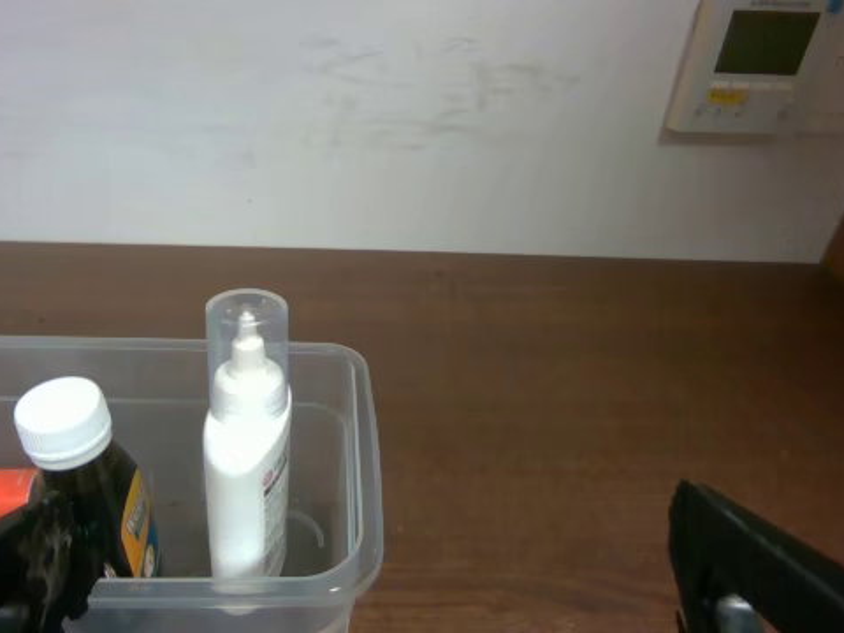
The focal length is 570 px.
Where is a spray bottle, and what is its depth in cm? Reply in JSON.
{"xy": [247, 447], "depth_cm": 20.7}
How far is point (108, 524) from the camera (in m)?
0.219
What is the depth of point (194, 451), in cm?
29.7
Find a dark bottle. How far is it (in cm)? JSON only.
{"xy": [83, 475], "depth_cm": 20.5}
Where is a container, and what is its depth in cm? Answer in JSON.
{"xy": [341, 377], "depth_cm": 26.6}
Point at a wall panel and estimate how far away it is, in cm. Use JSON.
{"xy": [772, 69], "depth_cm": 52.9}
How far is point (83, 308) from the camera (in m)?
0.491
